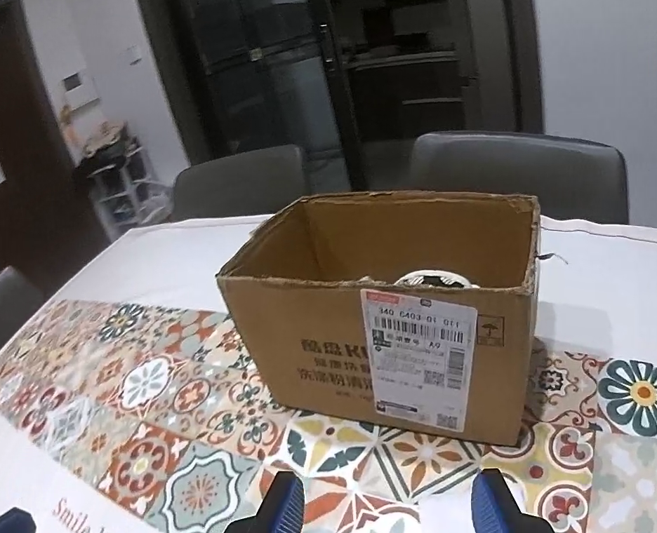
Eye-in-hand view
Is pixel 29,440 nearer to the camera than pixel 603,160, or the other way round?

Pixel 29,440

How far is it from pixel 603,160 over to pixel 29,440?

0.931 m

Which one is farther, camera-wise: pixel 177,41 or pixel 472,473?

Pixel 177,41

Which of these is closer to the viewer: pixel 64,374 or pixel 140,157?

Pixel 64,374

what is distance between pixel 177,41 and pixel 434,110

2.127 m

